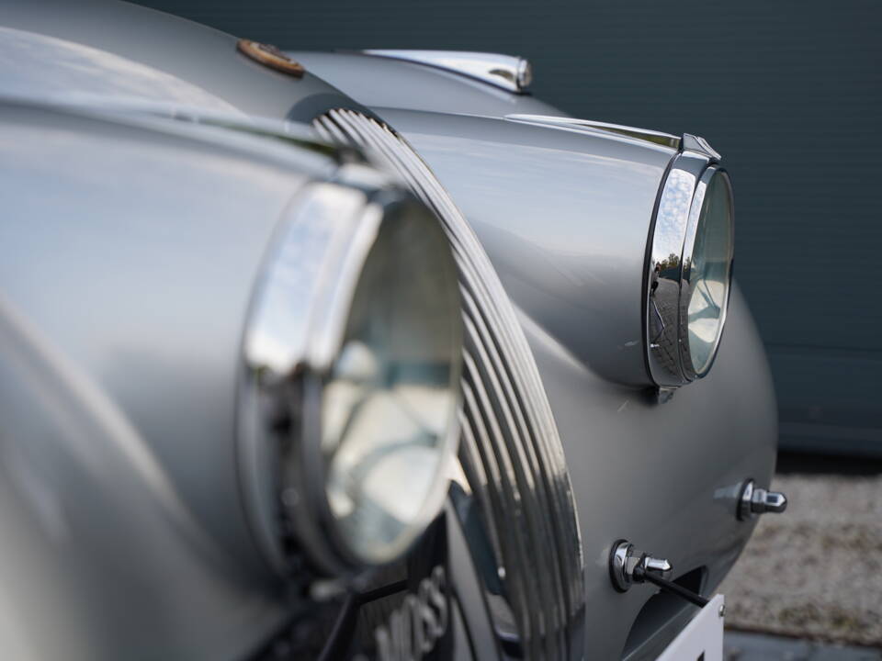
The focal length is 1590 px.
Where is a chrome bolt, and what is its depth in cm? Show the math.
Pixel: (631, 563)
Edge pixels: (609, 564), (672, 567)
Apparent span = √((672 − 609)² + (567 − 564)²) = 63 px
Physical span ≈ 4.7 cm
Depth = focal length × physical span ÷ apparent span = 1590 × 4.7 ÷ 63 = 118.6 cm
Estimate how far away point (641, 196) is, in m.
1.27
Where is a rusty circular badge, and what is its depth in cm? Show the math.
Pixel: (270, 57)
Edge pixels: (237, 43), (303, 72)
Apparent span = √((303 − 237)² + (72 − 43)²) = 72 px
Physical span ≈ 4.9 cm
Depth = focal length × physical span ÷ apparent span = 1590 × 4.9 ÷ 72 = 108.2 cm
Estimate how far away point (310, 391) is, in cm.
74.3
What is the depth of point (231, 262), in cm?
78.6
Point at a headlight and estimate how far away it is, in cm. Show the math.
Pixel: (350, 378)
Edge pixels: (333, 571), (350, 166)
Apparent span = √((350 − 333)² + (571 − 166)²) = 405 px
Physical span ≈ 19.7 cm
Depth = focal length × physical span ÷ apparent span = 1590 × 19.7 ÷ 405 = 77.3 cm
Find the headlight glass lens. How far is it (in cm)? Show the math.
Pixel: (392, 391)
Edge pixels: (373, 562), (417, 215)
Apparent span = √((417 − 373)² + (562 − 215)²) = 350 px
Physical span ≈ 17.7 cm
Depth = focal length × physical span ÷ apparent span = 1590 × 17.7 ÷ 350 = 80.4 cm
